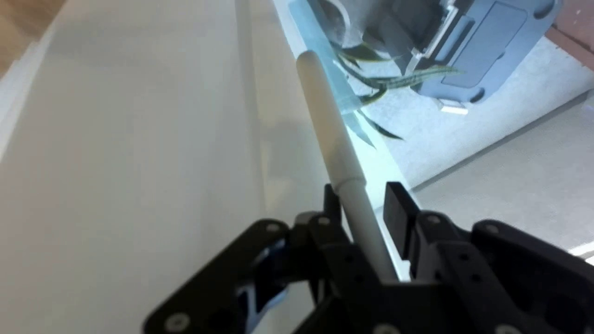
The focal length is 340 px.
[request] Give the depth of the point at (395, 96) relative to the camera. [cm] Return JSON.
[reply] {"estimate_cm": 207.2}
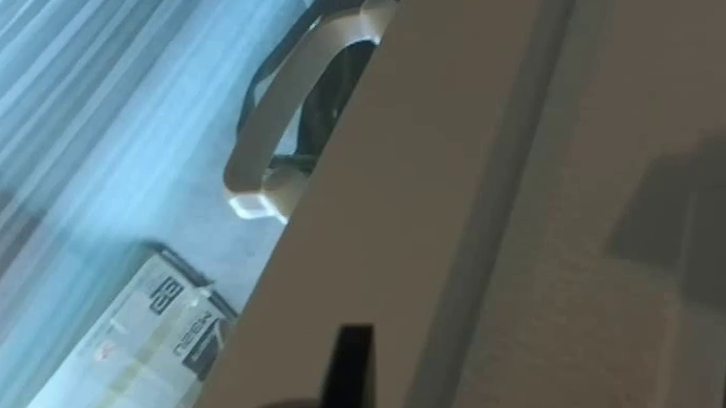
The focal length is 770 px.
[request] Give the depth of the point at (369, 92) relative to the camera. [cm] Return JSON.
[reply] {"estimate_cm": 32.9}
